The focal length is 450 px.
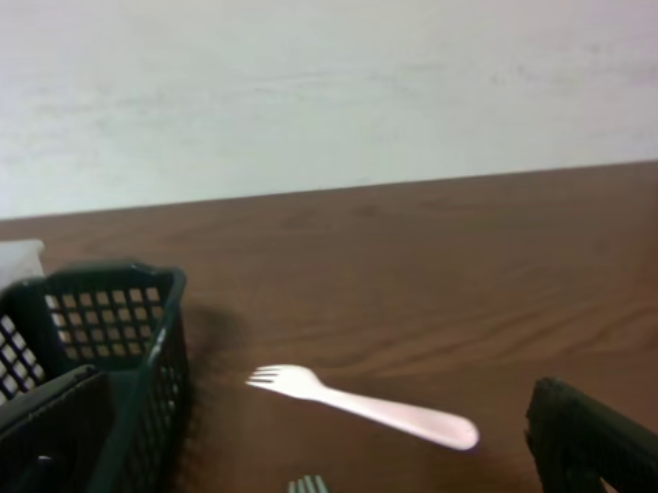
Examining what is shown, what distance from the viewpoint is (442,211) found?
54.8 centimetres

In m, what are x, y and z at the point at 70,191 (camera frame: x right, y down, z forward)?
(-0.349, -0.075, 0.587)

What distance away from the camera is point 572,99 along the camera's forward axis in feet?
1.92

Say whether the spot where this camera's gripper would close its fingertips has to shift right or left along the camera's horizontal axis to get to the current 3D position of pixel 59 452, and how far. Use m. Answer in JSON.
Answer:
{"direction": "left", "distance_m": 0.046}

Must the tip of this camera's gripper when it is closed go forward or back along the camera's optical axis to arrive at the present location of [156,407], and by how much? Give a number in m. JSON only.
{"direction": "forward", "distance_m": 0.157}

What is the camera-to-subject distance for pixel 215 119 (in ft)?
1.82

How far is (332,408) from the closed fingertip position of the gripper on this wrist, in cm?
22.1

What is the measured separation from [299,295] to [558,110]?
1.429ft

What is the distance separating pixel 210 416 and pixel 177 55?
0.41 metres

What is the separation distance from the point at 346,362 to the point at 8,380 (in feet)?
0.77

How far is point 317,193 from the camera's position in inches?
24.25

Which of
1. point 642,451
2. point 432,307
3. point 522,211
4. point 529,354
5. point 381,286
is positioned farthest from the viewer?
point 522,211

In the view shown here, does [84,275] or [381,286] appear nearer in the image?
[84,275]

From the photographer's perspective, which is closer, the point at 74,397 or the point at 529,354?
the point at 74,397

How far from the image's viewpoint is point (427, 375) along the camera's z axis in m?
0.32

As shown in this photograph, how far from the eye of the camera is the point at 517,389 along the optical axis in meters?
0.31

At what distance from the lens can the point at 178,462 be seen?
27.3 cm

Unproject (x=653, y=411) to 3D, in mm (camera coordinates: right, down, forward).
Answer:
(207, 105, 287)

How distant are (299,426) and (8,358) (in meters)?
0.20

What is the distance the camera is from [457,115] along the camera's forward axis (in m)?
0.58

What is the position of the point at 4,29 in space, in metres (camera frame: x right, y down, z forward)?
(-0.365, -0.244, 0.484)

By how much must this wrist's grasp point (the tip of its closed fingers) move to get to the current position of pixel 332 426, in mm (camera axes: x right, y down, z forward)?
(5, 83, 196)

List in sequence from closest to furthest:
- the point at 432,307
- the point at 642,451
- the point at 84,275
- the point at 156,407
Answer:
the point at 642,451, the point at 156,407, the point at 84,275, the point at 432,307

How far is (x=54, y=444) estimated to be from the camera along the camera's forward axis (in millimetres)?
77

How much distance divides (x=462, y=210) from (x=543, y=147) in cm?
17.5

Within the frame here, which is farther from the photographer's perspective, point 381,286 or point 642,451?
point 381,286

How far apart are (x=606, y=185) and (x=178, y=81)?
0.56m
